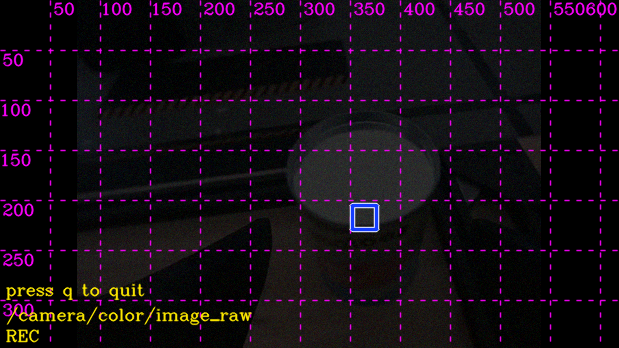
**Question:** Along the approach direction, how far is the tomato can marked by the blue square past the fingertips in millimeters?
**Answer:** 15 mm

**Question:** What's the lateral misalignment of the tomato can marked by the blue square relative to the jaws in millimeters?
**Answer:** left: 4 mm

